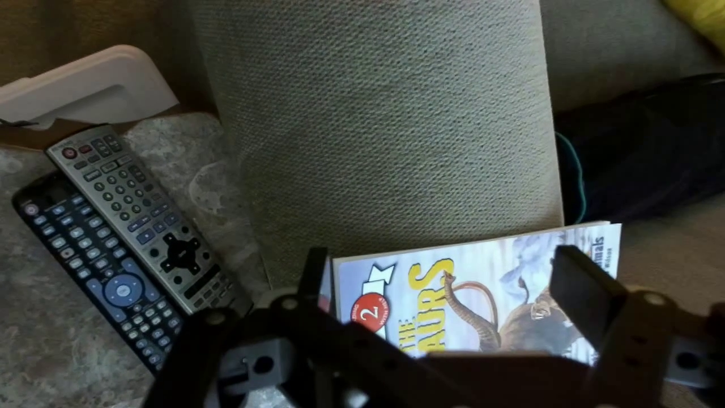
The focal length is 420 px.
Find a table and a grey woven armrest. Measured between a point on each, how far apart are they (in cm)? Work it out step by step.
Table: pixel (51, 334), depth ≈ 33.4 cm
Grey woven armrest: pixel (385, 124), depth ≈ 24.9 cm
Offset across the image ≈ 30.4 cm
Depth offset = 33.4 - 24.9 = 8.5 cm
Total distance = √(offset across the image² + depth offset²) = √(30.4² + 8.5²) = 31.6 cm
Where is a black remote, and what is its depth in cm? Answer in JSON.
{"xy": [102, 266], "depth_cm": 30.2}
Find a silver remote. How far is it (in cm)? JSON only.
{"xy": [148, 210], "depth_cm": 31.2}
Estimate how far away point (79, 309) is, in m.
0.336
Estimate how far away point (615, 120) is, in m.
0.504
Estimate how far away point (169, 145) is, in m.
0.330
